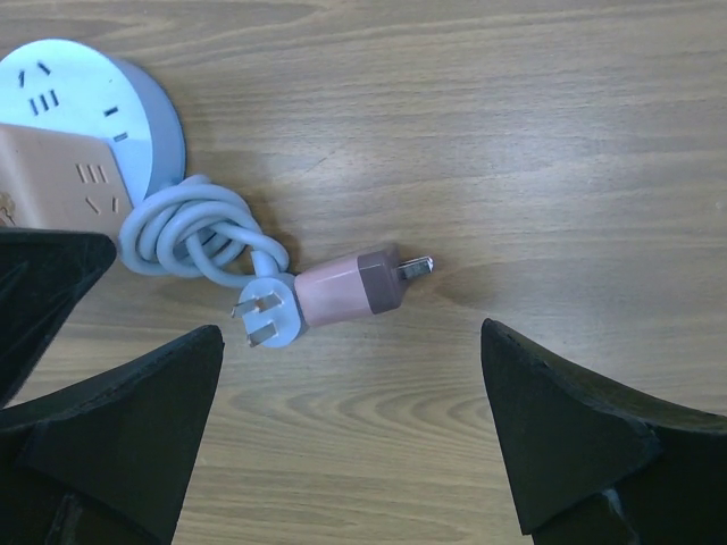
Input: what depth is pixel 700,270 at
Tell me briefly.
Output: Depth: 21.4cm.
Input: What's the camera's distance to pixel 507,293? Tell me briefly.
Output: It's roughly 22.8cm from the lens.
Input: What is the depth value of pixel 454,432? Tell me briefly.
Output: Maybe 24.5cm.
Input: how far away is pixel 588,176 from the camera in this shot
Tell me briefly.
Output: The depth is 21.4cm.
